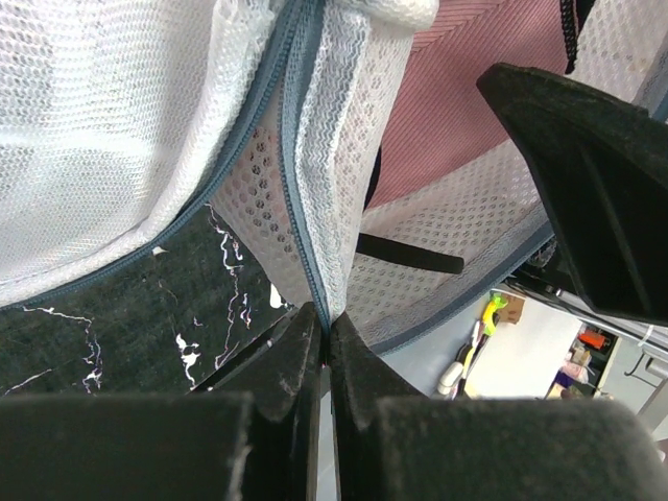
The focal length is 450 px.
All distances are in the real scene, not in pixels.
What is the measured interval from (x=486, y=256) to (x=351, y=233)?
0.08 m

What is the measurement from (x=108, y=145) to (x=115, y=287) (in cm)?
10.6

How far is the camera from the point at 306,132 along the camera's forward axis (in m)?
0.09

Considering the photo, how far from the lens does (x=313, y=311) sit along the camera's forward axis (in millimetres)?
128

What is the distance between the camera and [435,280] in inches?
6.76

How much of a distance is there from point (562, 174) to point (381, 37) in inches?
2.95

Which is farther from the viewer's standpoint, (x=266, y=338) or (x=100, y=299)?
(x=266, y=338)

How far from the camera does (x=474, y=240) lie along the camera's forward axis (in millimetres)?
178

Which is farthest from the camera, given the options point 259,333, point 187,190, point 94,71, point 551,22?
point 259,333

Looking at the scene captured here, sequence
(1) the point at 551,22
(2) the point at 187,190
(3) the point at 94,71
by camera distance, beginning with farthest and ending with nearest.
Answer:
(1) the point at 551,22 → (2) the point at 187,190 → (3) the point at 94,71

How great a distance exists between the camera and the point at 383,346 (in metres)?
0.16

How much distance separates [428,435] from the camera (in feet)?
0.10

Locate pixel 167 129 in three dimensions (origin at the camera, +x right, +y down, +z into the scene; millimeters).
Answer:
(-36, -26, 98)

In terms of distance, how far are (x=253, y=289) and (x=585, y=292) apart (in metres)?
0.17

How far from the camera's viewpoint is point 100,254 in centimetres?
11.4

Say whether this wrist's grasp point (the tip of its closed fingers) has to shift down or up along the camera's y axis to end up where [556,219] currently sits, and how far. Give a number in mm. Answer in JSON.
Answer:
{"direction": "up", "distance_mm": 30}

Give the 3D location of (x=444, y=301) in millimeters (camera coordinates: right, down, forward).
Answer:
(41, 19, 168)

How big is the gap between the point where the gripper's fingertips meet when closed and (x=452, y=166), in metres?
0.08

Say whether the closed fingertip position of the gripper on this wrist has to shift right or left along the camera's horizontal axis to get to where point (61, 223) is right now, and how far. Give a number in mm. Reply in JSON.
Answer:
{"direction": "left", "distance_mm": 59}

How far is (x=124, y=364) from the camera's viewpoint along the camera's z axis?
20.3 cm

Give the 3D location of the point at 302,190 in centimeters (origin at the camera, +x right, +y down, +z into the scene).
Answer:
(-0.7, -1.3, 9.9)

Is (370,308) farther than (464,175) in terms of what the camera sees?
No

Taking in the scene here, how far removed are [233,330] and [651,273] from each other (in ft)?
0.66

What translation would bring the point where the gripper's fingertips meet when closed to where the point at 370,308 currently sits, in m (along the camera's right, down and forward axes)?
(0.016, 0.001, 0.017)

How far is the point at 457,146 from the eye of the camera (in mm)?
180

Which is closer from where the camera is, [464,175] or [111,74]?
[111,74]

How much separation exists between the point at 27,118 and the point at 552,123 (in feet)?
0.40
